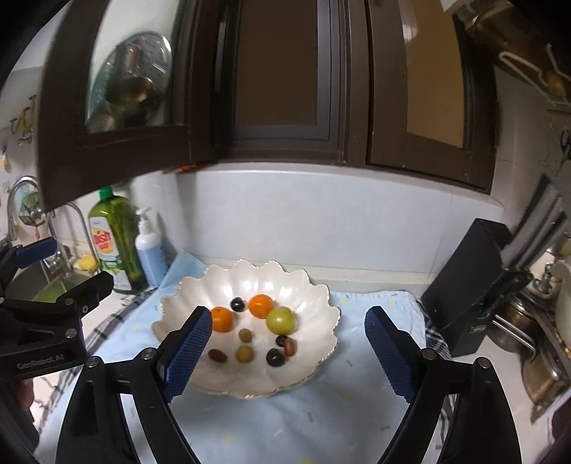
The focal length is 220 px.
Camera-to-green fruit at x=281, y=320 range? 32.3 centimeters.
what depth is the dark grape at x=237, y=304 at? 38.1 centimeters.
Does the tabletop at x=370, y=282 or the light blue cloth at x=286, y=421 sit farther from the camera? The tabletop.
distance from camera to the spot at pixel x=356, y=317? 37.8 centimeters.
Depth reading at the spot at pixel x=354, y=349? 31.8 centimeters.
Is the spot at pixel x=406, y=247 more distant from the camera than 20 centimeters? Yes.
